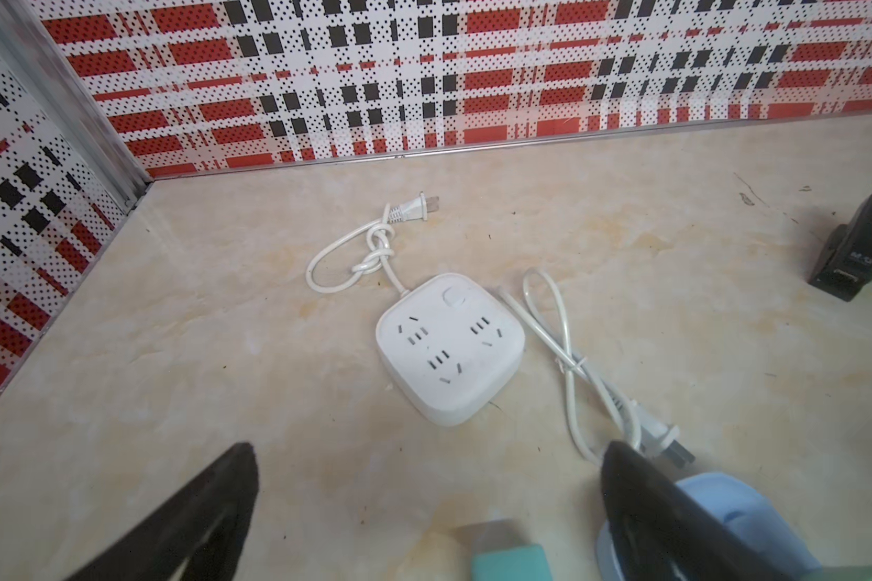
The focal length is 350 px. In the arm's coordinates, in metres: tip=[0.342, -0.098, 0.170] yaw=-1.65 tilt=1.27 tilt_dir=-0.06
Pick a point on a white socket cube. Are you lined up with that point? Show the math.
White socket cube: pixel (448, 347)
Spot straight below the gripper: (440, 568)
Error right in the picture ≈ 0.011 m
Error up in the picture ≈ 0.117 m
Picture right, in the arm's axes = (cos(yaw), sin(yaw)) = (cos(-1.65), sin(-1.65)) = (-0.079, -0.997)
Picture up, in the arm's axes = (-sin(yaw), cos(yaw)) = (0.997, -0.079)
Move = error right × picture right + error up × picture up = 0.011 × (-0.079, -0.997) + 0.117 × (0.997, -0.079) = (0.116, -0.020) m
Target = tip + move = (0.342, -0.098) + (0.116, -0.020) = (0.458, -0.118) m
Length of the move = √(0.116² + (-0.020)²) = 0.118 m
Lined up (within 0.02 m)? 0.118 ≥ 0.02, so no
